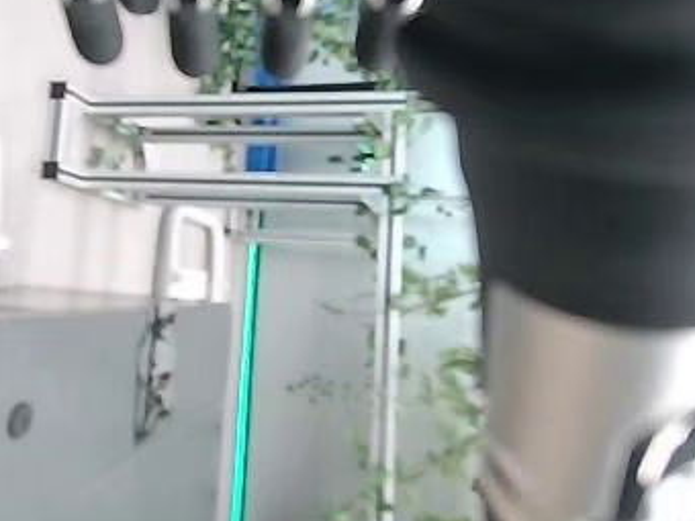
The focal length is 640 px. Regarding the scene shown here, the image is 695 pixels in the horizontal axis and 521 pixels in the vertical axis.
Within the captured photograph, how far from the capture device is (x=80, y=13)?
15.3cm

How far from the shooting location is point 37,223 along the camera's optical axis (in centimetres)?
97.4

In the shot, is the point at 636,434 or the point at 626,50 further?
the point at 636,434

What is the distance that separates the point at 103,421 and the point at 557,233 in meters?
0.437

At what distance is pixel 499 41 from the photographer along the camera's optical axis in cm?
6.7

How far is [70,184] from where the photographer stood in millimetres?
1039

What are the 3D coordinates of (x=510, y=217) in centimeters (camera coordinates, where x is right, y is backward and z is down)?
(1.9, -7.9, -0.5)

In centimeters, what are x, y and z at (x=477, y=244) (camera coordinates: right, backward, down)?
(1.7, -8.7, -0.2)

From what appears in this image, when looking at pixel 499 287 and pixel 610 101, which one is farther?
pixel 499 287

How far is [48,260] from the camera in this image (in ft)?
3.301

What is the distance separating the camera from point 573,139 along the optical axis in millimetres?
67

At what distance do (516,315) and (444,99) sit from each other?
0.029 meters

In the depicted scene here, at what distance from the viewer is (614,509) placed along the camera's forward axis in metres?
0.095

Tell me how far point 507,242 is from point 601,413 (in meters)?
0.025

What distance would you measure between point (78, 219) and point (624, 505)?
114.0 centimetres

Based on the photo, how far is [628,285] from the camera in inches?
2.95

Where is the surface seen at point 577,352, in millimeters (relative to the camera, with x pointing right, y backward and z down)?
(28, -83, 11)

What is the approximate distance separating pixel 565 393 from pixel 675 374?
12mm

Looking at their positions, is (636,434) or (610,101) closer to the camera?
(610,101)

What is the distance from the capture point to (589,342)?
0.266 feet

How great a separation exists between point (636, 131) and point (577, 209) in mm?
11
